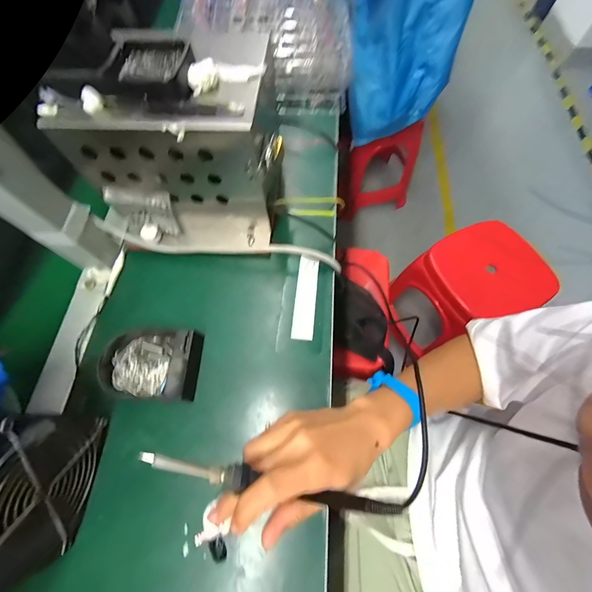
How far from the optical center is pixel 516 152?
1599 millimetres

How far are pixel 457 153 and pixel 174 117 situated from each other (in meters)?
2.119

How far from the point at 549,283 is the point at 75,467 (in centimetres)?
93.1

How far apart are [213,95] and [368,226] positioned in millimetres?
1050

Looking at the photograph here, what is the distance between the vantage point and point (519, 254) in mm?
711

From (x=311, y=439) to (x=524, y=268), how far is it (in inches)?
29.36

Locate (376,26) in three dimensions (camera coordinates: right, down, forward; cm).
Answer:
(19.4, -64.8, 67.8)

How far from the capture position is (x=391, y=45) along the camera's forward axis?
714mm

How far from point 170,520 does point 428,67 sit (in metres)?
1.071

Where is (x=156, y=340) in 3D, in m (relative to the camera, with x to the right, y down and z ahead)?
(-0.167, 0.054, 0.339)

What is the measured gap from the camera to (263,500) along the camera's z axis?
19.6 cm

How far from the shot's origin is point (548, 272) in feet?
2.254

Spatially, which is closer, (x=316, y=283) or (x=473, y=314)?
(x=316, y=283)

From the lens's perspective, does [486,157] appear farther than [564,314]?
Yes

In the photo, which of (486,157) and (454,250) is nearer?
(454,250)

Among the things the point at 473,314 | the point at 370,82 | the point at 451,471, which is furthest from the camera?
the point at 370,82

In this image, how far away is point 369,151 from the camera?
3.480ft

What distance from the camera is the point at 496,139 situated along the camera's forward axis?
5.361 feet

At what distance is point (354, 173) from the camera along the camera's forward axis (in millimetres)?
1113

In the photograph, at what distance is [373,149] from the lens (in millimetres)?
1042

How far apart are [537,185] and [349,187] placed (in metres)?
1.281

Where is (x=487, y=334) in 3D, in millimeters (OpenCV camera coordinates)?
(232, 47, 342)

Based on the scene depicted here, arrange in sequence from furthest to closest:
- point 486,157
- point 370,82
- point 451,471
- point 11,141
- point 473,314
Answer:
point 486,157, point 370,82, point 473,314, point 451,471, point 11,141
